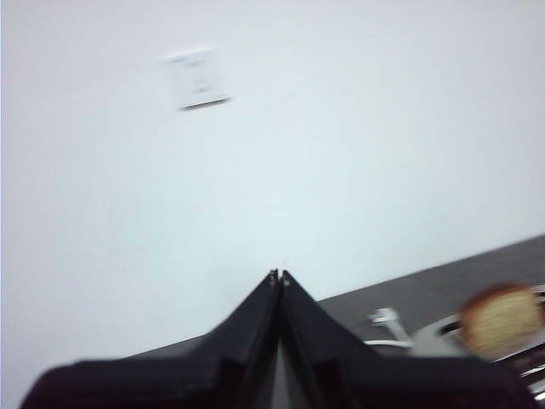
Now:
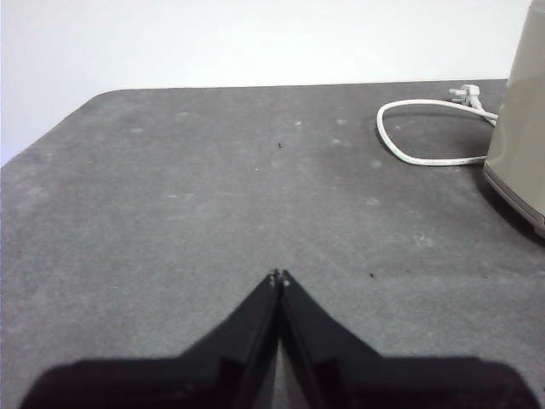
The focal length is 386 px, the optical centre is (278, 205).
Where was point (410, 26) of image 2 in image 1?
[321, 262]
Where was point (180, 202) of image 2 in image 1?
out of view
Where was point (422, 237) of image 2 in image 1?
out of view
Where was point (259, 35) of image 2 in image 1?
[200, 301]
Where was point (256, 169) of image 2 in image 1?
out of view
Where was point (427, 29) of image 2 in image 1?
[333, 260]
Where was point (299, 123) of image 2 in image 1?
hidden
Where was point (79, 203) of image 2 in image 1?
out of view
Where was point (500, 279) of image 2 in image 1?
out of view
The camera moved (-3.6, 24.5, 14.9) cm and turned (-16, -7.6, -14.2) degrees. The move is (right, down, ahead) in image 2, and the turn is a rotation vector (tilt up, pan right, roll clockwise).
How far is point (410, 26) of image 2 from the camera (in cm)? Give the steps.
In image 1: (321, 262)
Lens distortion: small
With the camera's turn undone = (321, 262) rotated by (16, 7.6, 14.2) degrees = (371, 170)
Shift in y = 170 - 26 = 144 px
Pixels from centre = 170 - 205 = -35 px
Depth = (focal length * move down - pixels from centre * move ahead) / shift = (386 * 24.5 - (-35) * 14.9) / 144 = (9457 - (-521.5)) / 144 = 9978.5 / 144 = 69.3 cm
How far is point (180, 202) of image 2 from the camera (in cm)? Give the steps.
In image 1: out of view, so can't triangulate
Depth: about 40.2 cm
